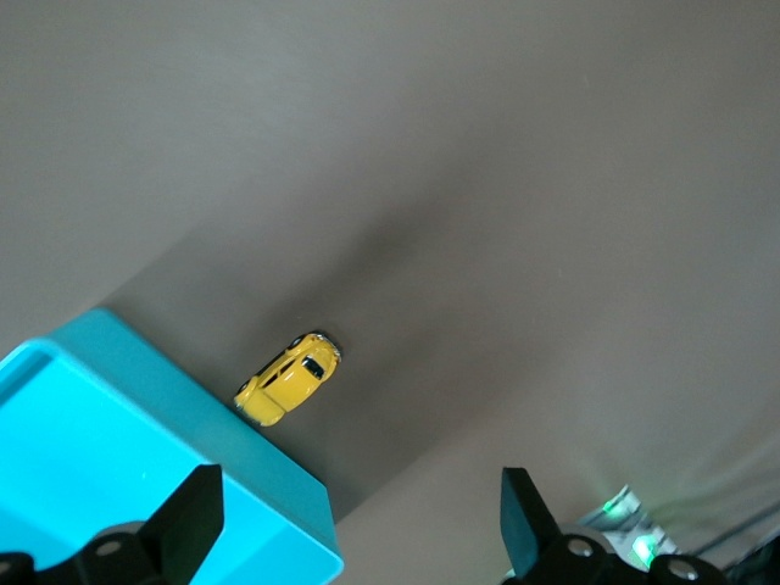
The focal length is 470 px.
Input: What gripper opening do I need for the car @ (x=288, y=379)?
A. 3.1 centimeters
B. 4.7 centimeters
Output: B
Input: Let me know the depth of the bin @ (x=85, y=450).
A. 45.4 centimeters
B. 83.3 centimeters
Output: A
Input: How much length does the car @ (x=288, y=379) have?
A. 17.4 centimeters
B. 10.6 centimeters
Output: B
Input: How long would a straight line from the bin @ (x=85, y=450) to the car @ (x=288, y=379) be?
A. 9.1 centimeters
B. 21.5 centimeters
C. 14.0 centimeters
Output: B
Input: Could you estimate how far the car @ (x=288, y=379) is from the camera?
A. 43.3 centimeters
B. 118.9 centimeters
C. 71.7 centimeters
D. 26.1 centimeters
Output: A
